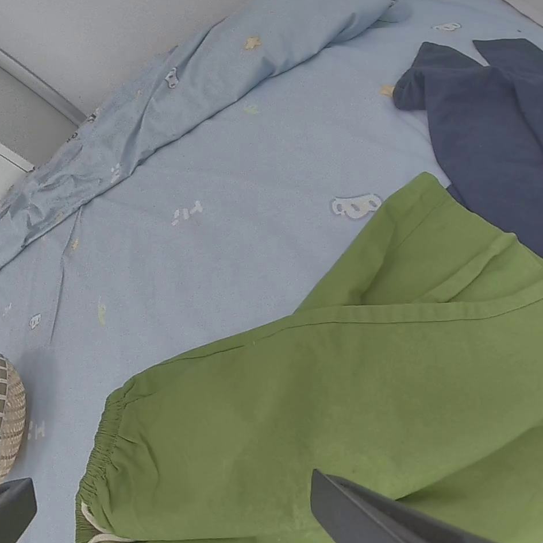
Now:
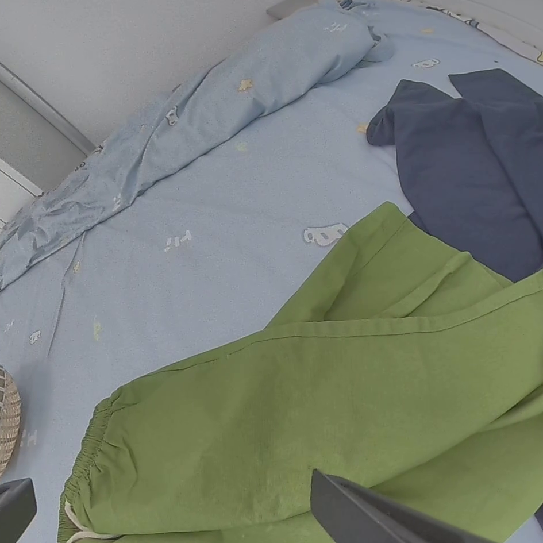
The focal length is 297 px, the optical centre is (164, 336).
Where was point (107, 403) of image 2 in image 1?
[120, 394]
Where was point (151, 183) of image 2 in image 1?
[153, 150]
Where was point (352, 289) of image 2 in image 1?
[390, 268]
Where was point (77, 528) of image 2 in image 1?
[96, 530]
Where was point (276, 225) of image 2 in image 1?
[299, 195]
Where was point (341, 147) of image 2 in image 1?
[365, 111]
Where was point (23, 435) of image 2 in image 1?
[30, 427]
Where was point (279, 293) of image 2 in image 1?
[307, 271]
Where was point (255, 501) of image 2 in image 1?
[295, 507]
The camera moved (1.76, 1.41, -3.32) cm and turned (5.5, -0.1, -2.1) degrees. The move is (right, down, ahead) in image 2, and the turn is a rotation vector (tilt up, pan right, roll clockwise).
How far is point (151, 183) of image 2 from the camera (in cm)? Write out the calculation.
Match in image 1: (153, 150)
Lens distortion: too large to triangulate
Estimated depth ≈ 59.6 cm
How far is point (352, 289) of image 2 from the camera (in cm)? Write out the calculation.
Match in image 1: (390, 268)
Lens distortion: too large to triangulate
Estimated depth ≈ 25.0 cm
